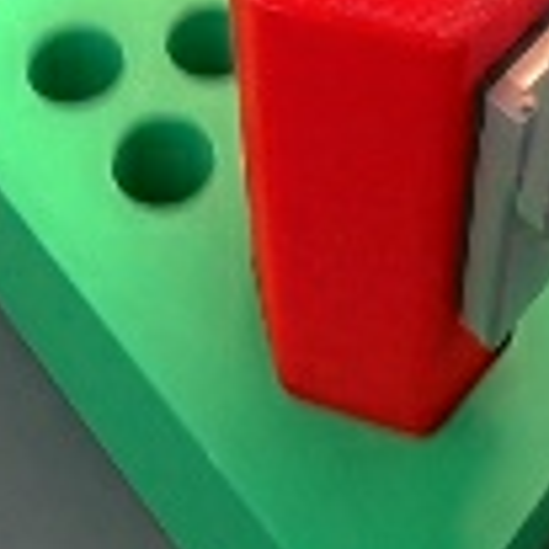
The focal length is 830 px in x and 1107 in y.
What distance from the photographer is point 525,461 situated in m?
0.145

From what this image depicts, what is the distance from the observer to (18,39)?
7.80 inches

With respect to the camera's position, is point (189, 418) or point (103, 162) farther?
point (103, 162)

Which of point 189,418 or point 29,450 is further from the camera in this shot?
point 29,450

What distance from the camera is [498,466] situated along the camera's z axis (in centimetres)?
14.4

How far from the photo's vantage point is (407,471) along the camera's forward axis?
0.143 meters

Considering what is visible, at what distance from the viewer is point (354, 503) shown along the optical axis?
0.140m

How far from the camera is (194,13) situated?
0.207 meters

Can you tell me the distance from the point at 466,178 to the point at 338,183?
18mm

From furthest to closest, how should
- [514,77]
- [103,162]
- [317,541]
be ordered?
[103,162] > [317,541] > [514,77]

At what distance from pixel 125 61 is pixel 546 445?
0.113 m

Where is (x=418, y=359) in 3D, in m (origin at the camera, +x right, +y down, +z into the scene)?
(0.023, 0.010, 0.133)

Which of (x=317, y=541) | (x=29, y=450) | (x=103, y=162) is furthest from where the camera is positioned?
(x=29, y=450)

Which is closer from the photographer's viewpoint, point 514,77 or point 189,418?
point 514,77

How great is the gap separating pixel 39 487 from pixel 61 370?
2.1 cm

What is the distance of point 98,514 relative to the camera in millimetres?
192

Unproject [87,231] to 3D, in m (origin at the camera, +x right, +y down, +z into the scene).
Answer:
(-0.037, -0.006, 0.170)

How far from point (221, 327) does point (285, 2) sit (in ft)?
0.205

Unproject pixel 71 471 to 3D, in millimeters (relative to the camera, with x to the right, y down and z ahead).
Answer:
(-47, 35, 198)

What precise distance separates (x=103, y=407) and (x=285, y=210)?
2.93 inches

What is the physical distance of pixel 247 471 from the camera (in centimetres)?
14.3

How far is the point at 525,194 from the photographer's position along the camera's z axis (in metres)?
0.111

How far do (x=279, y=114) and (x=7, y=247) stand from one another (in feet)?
0.309
